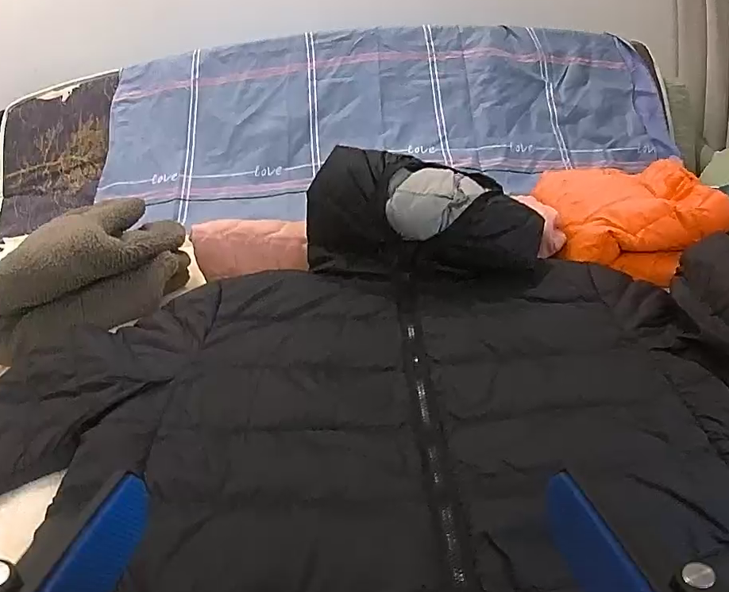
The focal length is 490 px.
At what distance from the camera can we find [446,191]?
1.468 ft

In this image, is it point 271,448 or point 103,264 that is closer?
point 271,448

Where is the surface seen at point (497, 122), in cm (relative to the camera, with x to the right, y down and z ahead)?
(33.5, -44.0, 114.5)

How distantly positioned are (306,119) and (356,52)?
23.7 cm

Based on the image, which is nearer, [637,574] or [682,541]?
[637,574]

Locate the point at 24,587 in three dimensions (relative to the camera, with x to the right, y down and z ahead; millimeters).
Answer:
(-58, 49, 57)

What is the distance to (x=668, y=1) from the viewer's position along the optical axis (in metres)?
1.24

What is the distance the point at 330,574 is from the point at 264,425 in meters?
0.13

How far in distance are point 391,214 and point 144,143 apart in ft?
3.09

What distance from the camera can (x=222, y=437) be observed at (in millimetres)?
297

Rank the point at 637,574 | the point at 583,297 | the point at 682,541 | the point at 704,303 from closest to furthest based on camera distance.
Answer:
the point at 637,574 → the point at 682,541 → the point at 704,303 → the point at 583,297

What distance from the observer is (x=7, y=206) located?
1.16m

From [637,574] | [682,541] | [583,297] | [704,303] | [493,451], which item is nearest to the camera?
[637,574]

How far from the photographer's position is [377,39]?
1172 mm

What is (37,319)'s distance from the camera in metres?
0.47

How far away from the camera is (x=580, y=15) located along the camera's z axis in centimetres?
126.6

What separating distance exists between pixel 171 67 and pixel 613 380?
129.5 centimetres

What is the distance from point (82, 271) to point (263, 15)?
109.9 cm

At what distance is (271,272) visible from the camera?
492 mm

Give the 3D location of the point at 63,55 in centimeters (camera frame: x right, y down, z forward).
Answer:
(-94.1, -79.3, 120.5)

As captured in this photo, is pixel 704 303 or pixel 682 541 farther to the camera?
pixel 704 303

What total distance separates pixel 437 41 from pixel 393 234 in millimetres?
953

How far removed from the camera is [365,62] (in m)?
1.17
